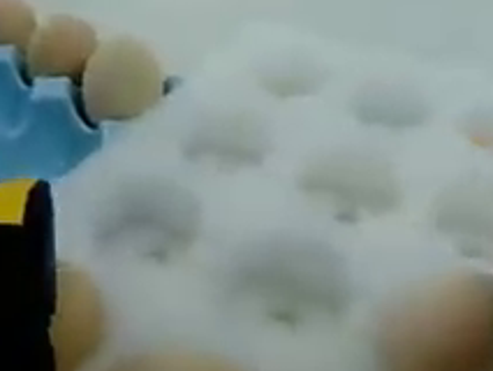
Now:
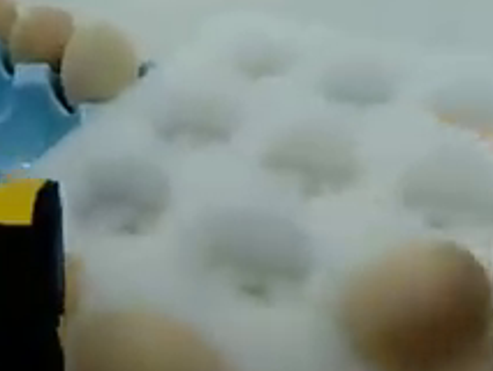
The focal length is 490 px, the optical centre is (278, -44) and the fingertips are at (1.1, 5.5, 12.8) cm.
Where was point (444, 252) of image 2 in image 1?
[478, 279]
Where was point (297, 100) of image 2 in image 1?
[329, 121]
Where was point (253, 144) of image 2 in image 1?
[286, 168]
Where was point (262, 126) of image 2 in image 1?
[295, 148]
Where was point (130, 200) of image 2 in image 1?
[159, 224]
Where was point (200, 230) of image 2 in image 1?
[232, 256]
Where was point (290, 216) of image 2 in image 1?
[326, 243]
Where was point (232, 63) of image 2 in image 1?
[259, 80]
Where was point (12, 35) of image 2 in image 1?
[31, 45]
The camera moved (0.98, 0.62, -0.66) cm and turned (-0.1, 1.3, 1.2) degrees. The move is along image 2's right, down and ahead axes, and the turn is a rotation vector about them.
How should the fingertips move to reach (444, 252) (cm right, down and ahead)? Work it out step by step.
In image 1: (478, 279)
Lens distortion: too large to triangulate
Depth ~ 11.1 cm
Right of the camera ~ 4.5 cm
Down from the camera ~ 8.1 cm
From the fingertips = (right, down, depth) - fingertips = (4.5, 8.1, 11.1) - (1.1, 5.5, 12.8) = (3.4, 2.6, -1.7) cm
If I closed now, would that point be between the fingertips? no
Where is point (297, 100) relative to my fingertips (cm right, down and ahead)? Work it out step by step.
In image 1: (329, 121)
Lens distortion: too large to triangulate
Depth ~ 21.0 cm
Right of the camera ~ 0.8 cm
Down from the camera ~ 6.4 cm
From the fingertips = (right, down, depth) - fingertips = (0.8, 6.4, 21.0) - (1.1, 5.5, 12.8) = (-0.3, 0.9, 8.2) cm
If I closed now, would that point be between the fingertips? no
